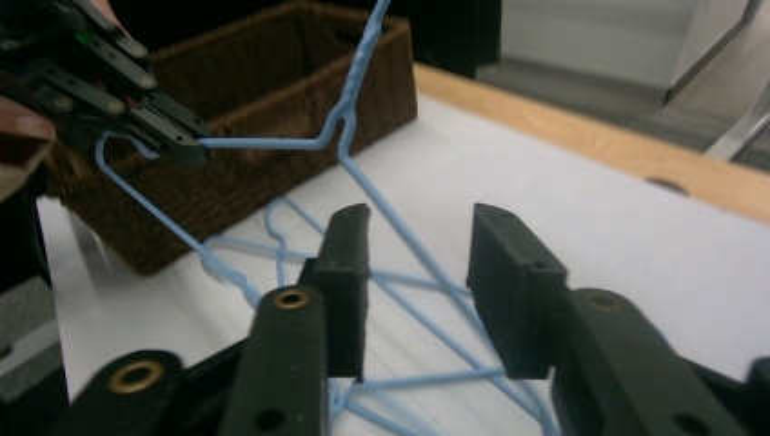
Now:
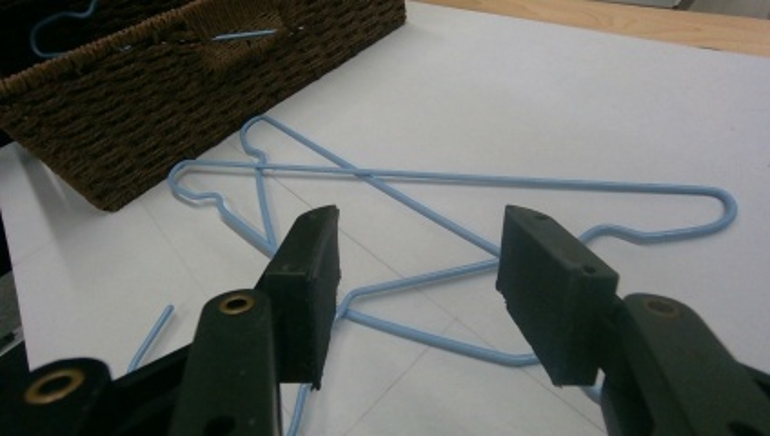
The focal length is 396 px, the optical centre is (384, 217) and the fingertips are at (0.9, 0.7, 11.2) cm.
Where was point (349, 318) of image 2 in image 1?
[348, 409]
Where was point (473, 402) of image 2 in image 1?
out of view
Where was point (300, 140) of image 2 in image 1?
[315, 228]
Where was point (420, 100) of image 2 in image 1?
[422, 202]
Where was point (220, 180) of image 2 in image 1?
[244, 258]
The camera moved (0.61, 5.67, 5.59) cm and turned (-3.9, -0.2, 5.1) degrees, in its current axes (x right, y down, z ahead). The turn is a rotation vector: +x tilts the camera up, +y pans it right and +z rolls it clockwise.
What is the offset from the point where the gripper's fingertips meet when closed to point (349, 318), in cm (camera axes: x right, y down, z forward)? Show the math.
In image 1: (348, 409)
Lens distortion: small
Without the rotation = (348, 409) rotated by (3.9, 0.2, -5.1) degrees = (366, 379)
Disparity in y = 379 - 318 = 61 px
Pixels from centre = 379 - 217 = 162 px
Depth = (focal length * move down - pixels from centre * move ahead) / disparity = (396 * 5.67 - 162 * 5.59) / 61 = (2245.32 - 905.58) / 61 = 1339.74 / 61 = 22.0 cm
Right of the camera = (x - centre x) * depth / focal length = (349 - 384) * 22.0 / 396 = -1.9 cm
Down from the camera = (y - centre y) * depth / focal length = (318 - 217) * 22.0 / 396 = 5.6 cm
Offset = (right, down, depth) - fingertips = (-1.9, 5.6, 22.0) - (0.9, 0.7, 11.2) = (-2.8, 4.9, 10.8) cm
Between the fingers? no
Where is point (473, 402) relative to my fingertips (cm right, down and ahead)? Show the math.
In image 1: out of view, so can't triangulate
Estimated depth ~ 17.9 cm
Right of the camera = (x - centre x) * depth / focal length = (473 - 384) * 17.9 / 396 = 4.0 cm
Down from the camera = (y - centre y) * depth / focal length = (402 - 217) * 17.9 / 396 = 8.4 cm
Offset = (right, down, depth) - fingertips = (4.0, 8.4, 17.9) - (0.9, 0.7, 11.2) = (3.1, 7.7, 6.7) cm
Between the fingers? no
